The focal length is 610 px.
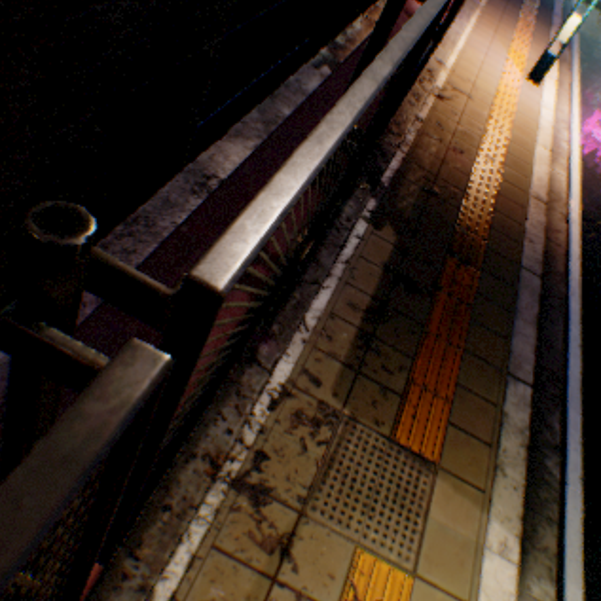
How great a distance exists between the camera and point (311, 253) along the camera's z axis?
177 inches

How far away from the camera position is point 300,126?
371 centimetres

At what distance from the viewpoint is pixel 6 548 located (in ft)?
2.21

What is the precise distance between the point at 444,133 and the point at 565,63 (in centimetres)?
611

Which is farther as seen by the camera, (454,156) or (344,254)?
(454,156)

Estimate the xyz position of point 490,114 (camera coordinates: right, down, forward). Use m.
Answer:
(2.47, -2.42, 7.39)

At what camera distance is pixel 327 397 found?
12.4 feet

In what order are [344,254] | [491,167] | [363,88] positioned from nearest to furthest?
1. [363,88]
2. [344,254]
3. [491,167]

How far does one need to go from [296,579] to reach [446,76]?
661 centimetres

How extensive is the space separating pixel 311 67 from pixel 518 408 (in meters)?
3.82

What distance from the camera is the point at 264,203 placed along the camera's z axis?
45.0 inches

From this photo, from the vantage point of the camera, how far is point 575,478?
433cm

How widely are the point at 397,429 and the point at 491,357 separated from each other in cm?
117

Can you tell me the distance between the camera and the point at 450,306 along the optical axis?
4.71 metres

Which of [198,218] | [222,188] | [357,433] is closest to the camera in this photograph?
[198,218]

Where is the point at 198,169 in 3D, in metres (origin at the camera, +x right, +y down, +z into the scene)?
(-0.70, -0.95, 4.32)

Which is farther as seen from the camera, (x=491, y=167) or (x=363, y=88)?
(x=491, y=167)

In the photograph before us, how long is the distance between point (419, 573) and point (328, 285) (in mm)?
1940

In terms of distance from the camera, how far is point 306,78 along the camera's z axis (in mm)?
5738

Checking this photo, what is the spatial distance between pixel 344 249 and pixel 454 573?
7.72 ft

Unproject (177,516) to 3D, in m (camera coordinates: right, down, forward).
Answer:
(-0.55, 0.98, 3.06)

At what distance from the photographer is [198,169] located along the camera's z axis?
4.32 metres

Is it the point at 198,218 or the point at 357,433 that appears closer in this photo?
the point at 198,218
